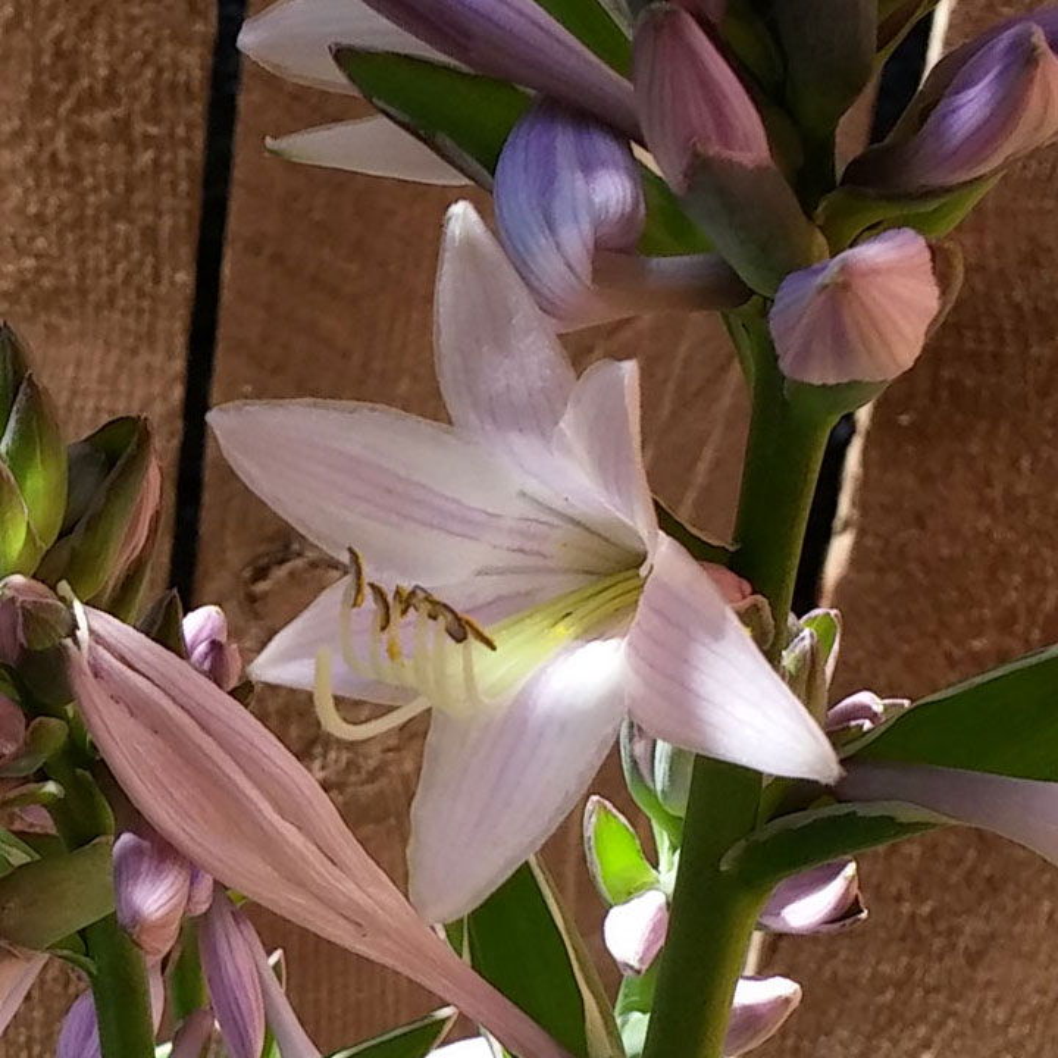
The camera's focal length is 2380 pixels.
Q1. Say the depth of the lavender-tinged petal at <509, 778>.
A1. Looks like 19.2 centimeters.

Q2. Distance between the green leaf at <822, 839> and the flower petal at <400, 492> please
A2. Roughly 4.6 centimeters.

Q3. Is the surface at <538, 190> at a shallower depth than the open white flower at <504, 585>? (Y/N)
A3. Y.

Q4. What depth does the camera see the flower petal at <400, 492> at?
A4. Roughly 20.3 centimeters from the viewpoint.

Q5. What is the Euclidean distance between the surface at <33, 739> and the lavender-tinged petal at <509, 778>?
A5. Estimated: 4.9 centimeters.

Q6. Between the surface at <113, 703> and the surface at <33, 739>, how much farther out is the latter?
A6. Around 3.5 centimeters, I think.

